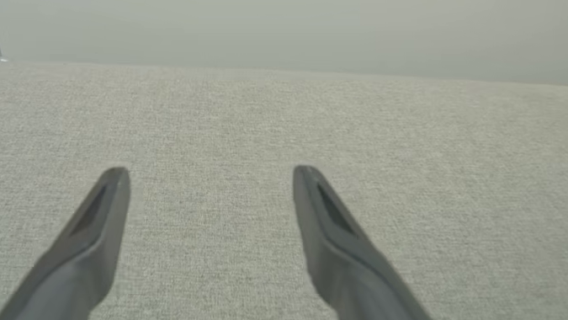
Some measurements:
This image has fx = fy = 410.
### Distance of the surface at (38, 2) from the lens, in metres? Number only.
0.567

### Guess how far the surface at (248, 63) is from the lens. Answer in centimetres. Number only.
67.2

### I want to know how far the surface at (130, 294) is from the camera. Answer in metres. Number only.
0.192

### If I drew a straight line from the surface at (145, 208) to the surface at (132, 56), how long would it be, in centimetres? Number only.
48.1

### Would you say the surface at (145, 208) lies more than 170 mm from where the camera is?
Yes

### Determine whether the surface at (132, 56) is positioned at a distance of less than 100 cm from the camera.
Yes

